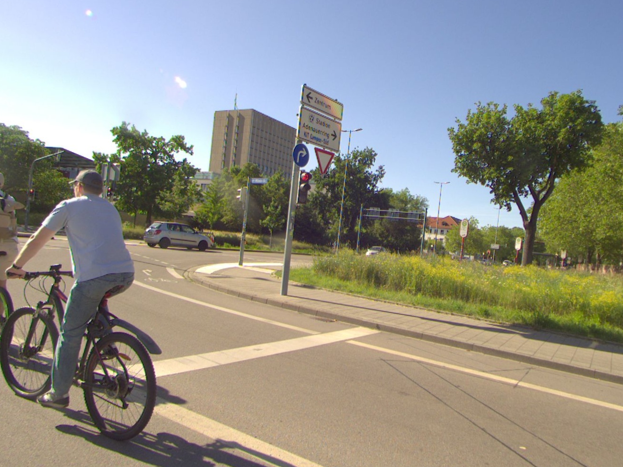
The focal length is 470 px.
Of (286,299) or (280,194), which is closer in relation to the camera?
(286,299)

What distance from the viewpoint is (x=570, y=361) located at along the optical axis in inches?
309

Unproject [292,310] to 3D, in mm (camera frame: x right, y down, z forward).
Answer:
(-432, 1716, 10786)

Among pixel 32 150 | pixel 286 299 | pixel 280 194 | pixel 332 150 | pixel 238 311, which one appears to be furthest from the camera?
pixel 280 194

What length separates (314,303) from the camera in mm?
11408

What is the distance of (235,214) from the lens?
2710 inches

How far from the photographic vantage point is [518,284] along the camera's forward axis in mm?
14227

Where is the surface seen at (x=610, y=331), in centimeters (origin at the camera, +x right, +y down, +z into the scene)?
(665, 210, 996)

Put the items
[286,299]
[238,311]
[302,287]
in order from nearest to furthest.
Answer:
[238,311]
[286,299]
[302,287]

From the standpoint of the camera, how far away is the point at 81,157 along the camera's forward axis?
74.4m

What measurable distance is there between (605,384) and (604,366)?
0.84 m

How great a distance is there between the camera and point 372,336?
8617 millimetres

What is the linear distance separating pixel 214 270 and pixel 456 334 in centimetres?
1023

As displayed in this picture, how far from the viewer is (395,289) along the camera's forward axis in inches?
559

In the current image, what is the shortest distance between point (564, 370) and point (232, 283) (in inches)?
361

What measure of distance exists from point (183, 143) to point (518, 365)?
55.1 meters

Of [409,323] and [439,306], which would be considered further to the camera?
[439,306]

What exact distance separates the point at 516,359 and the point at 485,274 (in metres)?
9.37

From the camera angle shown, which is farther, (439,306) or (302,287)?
(302,287)

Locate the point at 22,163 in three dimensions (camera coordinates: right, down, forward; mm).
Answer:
(-23638, -5526, 39986)

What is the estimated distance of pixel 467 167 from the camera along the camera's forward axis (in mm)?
25930

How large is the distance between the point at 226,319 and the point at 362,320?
2.86 metres

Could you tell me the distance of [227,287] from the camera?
12758 mm
